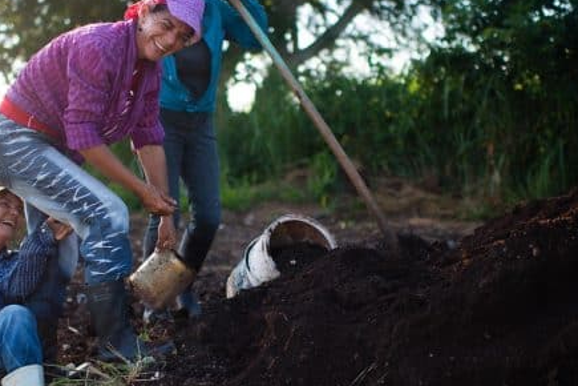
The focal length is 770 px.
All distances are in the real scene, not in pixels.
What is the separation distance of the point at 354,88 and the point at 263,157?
44.4 inches

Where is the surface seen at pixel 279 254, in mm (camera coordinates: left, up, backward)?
(45, -291, -3613)

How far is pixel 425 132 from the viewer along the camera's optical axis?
22.6ft

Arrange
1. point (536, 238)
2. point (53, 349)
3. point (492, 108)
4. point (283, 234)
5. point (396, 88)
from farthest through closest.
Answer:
1. point (396, 88)
2. point (492, 108)
3. point (283, 234)
4. point (53, 349)
5. point (536, 238)

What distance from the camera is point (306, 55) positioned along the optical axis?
26.7ft

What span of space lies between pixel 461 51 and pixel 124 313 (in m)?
4.26

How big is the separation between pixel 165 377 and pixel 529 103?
4.40m

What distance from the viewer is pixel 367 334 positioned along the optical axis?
7.73 feet

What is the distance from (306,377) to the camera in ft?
7.50

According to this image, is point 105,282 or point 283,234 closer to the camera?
point 105,282

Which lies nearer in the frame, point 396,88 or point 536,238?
point 536,238

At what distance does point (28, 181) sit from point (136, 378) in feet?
2.74

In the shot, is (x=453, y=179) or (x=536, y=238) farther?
(x=453, y=179)

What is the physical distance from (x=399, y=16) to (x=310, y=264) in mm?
5444

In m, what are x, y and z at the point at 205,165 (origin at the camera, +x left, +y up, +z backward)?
(0.39, 0.13, -3.57)

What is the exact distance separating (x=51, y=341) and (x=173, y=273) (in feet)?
1.81

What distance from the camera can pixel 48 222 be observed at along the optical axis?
2.95 meters

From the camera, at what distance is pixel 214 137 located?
11.9ft

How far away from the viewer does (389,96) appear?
7.37 metres

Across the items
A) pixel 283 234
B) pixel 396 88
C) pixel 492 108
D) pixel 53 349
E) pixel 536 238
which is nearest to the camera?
pixel 536 238

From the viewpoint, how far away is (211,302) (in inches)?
127

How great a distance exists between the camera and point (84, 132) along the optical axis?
8.71ft

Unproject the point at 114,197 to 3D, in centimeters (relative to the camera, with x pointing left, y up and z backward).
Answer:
(63, -2, -272)
